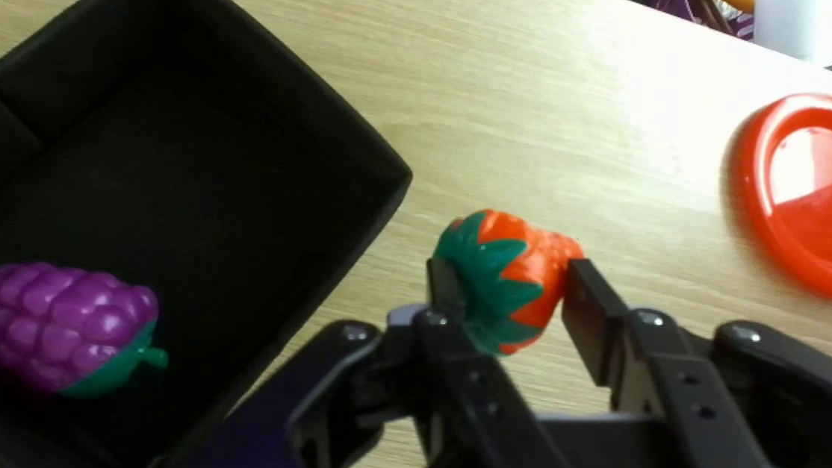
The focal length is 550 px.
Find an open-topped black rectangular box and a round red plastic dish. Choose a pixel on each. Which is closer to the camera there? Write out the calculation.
Open-topped black rectangular box: pixel (289, 121), depth: about 25.8 cm
Round red plastic dish: pixel (829, 211), depth: about 35.2 cm
Comparison: 25.8 < 35.2
Closer: open-topped black rectangular box
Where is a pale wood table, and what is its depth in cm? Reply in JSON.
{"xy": [550, 121], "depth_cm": 31.3}
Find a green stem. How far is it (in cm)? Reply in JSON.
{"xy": [154, 357], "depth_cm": 21.1}
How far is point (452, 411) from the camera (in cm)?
9.2
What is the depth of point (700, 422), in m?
0.086
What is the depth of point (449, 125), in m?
0.296
